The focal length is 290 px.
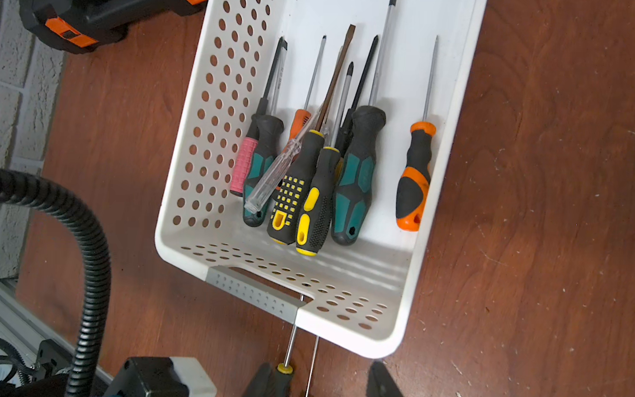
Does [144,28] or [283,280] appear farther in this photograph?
[144,28]

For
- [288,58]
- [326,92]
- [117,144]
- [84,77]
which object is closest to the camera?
[326,92]

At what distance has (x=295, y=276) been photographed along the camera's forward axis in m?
0.247

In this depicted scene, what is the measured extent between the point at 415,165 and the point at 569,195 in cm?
10.6

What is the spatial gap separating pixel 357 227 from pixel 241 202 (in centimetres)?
14.4

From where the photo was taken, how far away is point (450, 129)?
160mm

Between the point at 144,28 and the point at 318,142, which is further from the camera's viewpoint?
the point at 144,28

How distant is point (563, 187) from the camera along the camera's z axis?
203mm

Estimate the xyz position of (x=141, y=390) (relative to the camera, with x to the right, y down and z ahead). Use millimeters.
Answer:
(-86, 88, 139)

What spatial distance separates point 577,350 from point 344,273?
0.169 meters

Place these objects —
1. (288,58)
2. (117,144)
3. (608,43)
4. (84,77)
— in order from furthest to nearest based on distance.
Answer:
(84,77) > (117,144) > (288,58) > (608,43)

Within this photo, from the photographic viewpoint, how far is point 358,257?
0.255 metres

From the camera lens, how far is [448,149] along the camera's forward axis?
0.159 metres

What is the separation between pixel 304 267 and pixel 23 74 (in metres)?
0.630

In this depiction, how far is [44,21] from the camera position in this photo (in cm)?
41.6

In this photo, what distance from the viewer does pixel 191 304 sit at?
0.331m

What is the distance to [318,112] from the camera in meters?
0.278

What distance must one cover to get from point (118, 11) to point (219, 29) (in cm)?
21.5

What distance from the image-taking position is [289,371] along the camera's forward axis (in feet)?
0.848

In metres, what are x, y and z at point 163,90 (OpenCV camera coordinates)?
(-0.205, -0.133, 0.399)

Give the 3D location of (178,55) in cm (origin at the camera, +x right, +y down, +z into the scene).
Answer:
(-18.3, -17.4, 39.4)

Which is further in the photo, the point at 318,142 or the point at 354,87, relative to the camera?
the point at 354,87

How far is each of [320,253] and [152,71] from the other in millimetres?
343
